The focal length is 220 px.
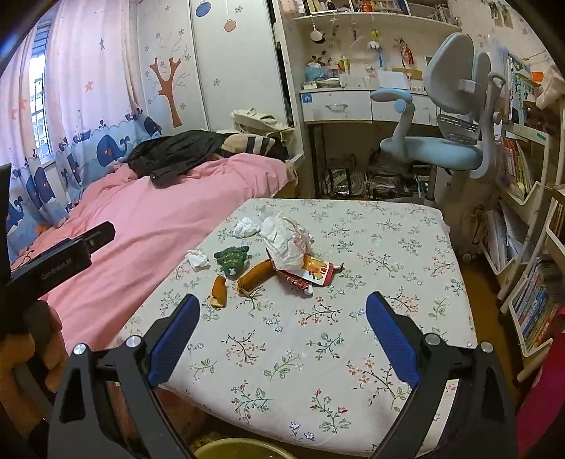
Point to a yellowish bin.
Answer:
(240, 448)

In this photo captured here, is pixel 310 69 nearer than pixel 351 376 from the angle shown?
No

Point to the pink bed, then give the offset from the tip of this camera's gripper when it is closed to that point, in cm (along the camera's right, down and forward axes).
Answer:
(148, 226), offset (-30.0, -6.1, 29.2)

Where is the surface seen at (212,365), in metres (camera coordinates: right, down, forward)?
(-0.081, 0.149, 0.212)

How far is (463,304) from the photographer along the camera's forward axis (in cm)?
21.0

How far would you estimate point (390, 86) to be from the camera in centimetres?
115.5

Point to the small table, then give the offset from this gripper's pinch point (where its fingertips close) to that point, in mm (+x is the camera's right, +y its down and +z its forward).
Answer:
(353, 247), offset (125, -18, 241)

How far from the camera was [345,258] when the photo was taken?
0.350 meters

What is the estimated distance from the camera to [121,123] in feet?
3.508

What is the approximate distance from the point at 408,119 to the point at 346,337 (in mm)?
645

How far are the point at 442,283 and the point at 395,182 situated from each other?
135.6cm

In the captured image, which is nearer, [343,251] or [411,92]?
[343,251]

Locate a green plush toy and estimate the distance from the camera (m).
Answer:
(233, 260), 0.349 m

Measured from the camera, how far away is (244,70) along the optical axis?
1036mm

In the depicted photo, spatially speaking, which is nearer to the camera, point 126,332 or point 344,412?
point 344,412

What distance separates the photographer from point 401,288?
0.887 feet

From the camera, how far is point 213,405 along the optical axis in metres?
0.172

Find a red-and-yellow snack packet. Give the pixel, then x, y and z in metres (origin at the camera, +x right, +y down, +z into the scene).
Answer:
(316, 275), at (0.049, 0.055, 0.307)

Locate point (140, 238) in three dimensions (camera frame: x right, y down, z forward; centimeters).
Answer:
(-30.0, 0.2, 38.9)

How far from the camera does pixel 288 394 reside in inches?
6.95

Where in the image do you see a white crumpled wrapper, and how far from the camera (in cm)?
(286,240), 30.2 cm

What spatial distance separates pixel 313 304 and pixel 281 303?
4.3cm

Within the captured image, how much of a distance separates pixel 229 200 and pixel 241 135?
437mm
